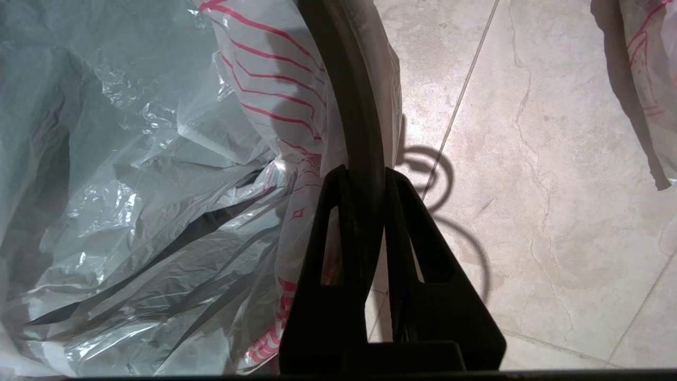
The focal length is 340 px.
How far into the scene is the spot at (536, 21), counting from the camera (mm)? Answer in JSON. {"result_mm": 333}
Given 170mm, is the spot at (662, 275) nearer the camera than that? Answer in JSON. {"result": false}
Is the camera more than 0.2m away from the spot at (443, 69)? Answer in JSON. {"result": true}
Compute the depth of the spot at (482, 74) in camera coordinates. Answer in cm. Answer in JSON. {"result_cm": 35.0}
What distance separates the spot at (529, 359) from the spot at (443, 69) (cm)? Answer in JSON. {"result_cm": 38.7}
